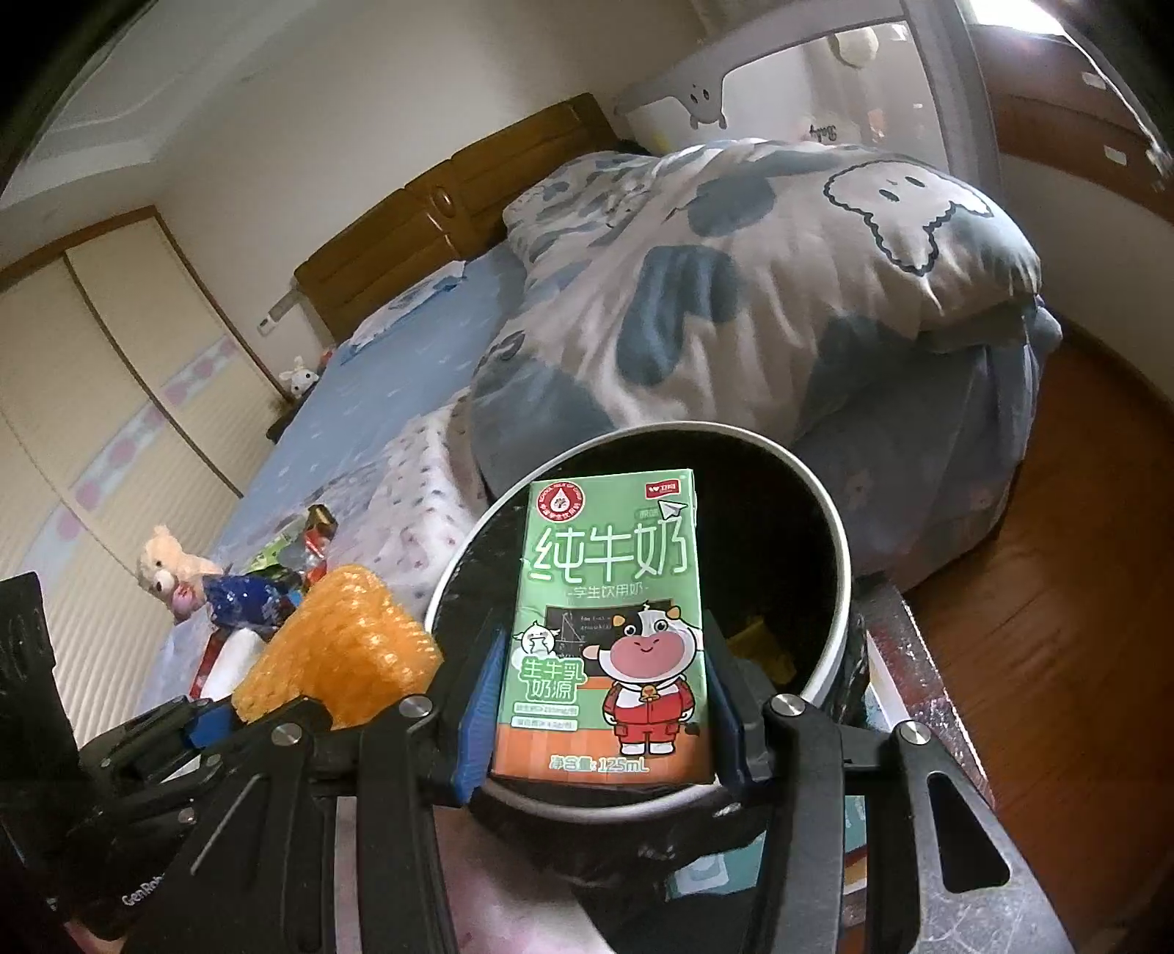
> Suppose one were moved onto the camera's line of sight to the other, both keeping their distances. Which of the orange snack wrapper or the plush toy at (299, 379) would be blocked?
the plush toy
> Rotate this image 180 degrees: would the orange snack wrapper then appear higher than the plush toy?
yes
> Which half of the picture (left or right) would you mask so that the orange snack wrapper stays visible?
right
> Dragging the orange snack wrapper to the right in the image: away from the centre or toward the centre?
toward the centre
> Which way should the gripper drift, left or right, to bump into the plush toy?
left
